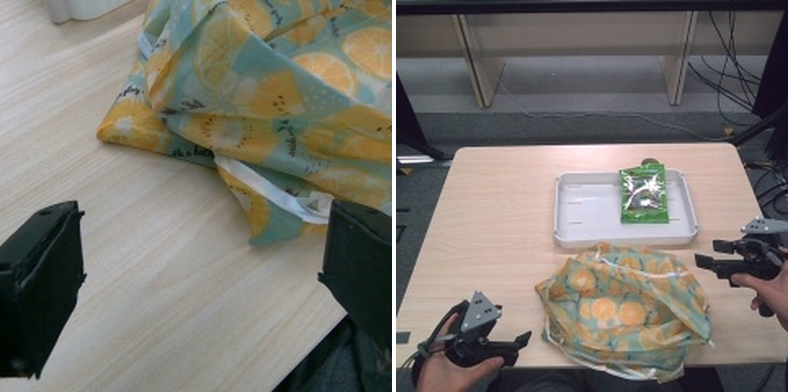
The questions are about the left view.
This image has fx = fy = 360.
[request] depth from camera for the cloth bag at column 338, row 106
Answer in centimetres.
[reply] About 12.9 centimetres.
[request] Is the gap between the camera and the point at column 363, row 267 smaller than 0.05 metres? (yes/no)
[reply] no
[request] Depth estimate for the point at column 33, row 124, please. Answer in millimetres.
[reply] 204 millimetres from the camera.
